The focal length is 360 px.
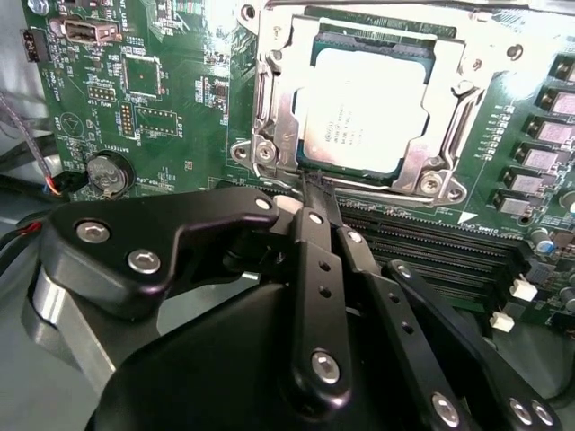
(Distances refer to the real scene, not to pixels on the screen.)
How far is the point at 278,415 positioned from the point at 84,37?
14.7 cm

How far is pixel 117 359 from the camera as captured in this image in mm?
64

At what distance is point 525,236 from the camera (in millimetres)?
154

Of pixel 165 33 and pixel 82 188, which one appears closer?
pixel 165 33

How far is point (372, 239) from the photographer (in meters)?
0.166

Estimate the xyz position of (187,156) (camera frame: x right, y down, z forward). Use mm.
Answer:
(-46, -26, 166)

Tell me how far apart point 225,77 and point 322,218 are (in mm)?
70

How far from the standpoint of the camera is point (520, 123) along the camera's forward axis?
0.131 metres

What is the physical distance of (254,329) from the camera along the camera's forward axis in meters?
0.076

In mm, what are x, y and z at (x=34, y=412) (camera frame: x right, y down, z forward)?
(-87, 69, 122)

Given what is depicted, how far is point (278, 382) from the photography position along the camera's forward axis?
66 mm

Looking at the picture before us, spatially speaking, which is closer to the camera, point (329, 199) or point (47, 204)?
point (329, 199)

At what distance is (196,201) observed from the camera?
101 mm

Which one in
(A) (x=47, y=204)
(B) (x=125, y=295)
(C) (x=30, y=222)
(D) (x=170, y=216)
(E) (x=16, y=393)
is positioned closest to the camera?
(B) (x=125, y=295)

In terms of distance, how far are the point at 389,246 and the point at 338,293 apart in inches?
3.44

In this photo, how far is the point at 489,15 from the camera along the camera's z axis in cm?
11.5

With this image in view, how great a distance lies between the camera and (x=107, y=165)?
0.557 feet

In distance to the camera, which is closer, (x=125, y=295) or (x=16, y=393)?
(x=125, y=295)

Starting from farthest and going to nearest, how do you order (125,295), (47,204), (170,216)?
(47,204)
(170,216)
(125,295)

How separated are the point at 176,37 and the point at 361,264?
11.2 cm

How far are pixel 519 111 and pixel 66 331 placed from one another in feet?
0.509

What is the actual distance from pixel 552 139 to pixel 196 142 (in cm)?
14.1

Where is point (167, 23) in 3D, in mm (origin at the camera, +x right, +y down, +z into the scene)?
(-46, -74, 137)
